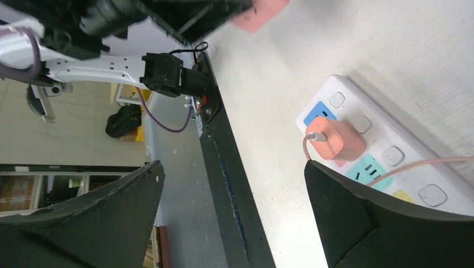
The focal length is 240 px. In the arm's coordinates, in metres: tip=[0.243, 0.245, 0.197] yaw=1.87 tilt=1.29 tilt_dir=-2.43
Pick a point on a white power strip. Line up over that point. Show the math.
White power strip: at (429, 185)
Where the gripper would land: (358, 167)
Offset right in the picture ≈ 0.055 m
Offset up in the picture ≈ -0.018 m
Picture right, in the arm's axes = (cos(yaw), sin(yaw)) = (cos(1.87), sin(1.87)) = (-0.295, 0.956)
Picture up, in the arm's axes = (-sin(yaw), cos(yaw)) = (-0.956, -0.295)
Move = offset right × picture right + offset up × picture up = 0.055 × (-0.295, 0.956) + (-0.018) × (-0.956, -0.295) = (0.001, 0.058) m
Target = tip + move = (0.243, 0.245) + (0.001, 0.058) = (0.244, 0.303) m
Distance to move = √(0.001² + 0.058²) = 0.058 m
Lined up before moving (within 0.02 m)? 0.058 ≥ 0.02, so no
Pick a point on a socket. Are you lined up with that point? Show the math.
Socket: at (368, 170)
Where the gripper would land: (358, 167)
Offset right in the picture ≈ 0.009 m
Offset up in the picture ≈ -0.004 m
Picture right, in the arm's axes = (cos(yaw), sin(yaw)) = (cos(1.87), sin(1.87)) = (-0.295, 0.956)
Picture up, in the arm's axes = (-sin(yaw), cos(yaw)) = (-0.956, -0.295)
Move = offset right × picture right + offset up × picture up = 0.009 × (-0.295, 0.956) + (-0.004) × (-0.956, -0.295) = (0.001, 0.010) m
Target = tip + move = (0.243, 0.245) + (0.001, 0.010) = (0.244, 0.255) m
Distance to move = √(0.001² + 0.010²) = 0.010 m
Lined up (within 0.02 m)? 0.010 < 0.02, so yes
